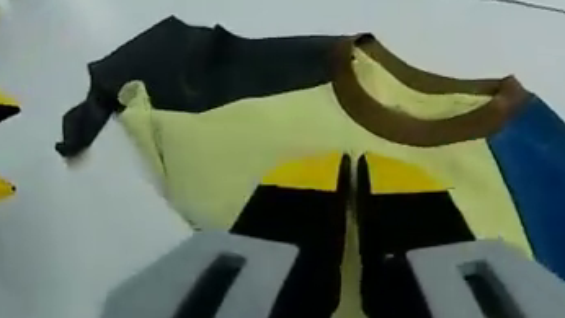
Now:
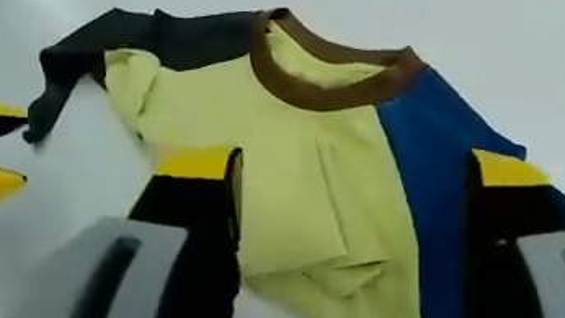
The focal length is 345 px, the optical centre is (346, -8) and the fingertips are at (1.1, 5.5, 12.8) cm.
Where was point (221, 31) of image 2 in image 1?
[295, 56]
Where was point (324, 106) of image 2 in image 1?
[426, 141]
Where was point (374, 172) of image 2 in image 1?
[487, 210]
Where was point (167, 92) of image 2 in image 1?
[229, 119]
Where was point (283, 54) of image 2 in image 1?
[373, 83]
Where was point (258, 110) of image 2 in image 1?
[345, 142]
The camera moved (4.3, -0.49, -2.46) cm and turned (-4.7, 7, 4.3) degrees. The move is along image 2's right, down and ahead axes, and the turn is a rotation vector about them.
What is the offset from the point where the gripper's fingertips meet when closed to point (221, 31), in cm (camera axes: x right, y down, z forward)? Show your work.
In image 1: (295, 56)
Lens distortion: too large to triangulate
Depth ≈ 29.7 cm
Right of the camera ≈ -11.3 cm
Down from the camera ≈ 3.6 cm
Offset = (right, down, depth) − fingertips = (-11.3, 3.6, 29.7) − (1.1, 5.5, 12.8) = (-12.4, -1.9, 16.9) cm
Would closing now pinch that exact spot? no
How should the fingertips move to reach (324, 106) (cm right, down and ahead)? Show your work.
In image 1: (426, 141)
Lens distortion: too large to triangulate
Depth ≈ 22.0 cm
Right of the camera ≈ -1.5 cm
Down from the camera ≈ 7.6 cm
Offset = (right, down, depth) − fingertips = (-1.5, 7.6, 22.0) − (1.1, 5.5, 12.8) = (-2.6, 2.1, 9.2) cm
Would closing now pinch that exact spot? no
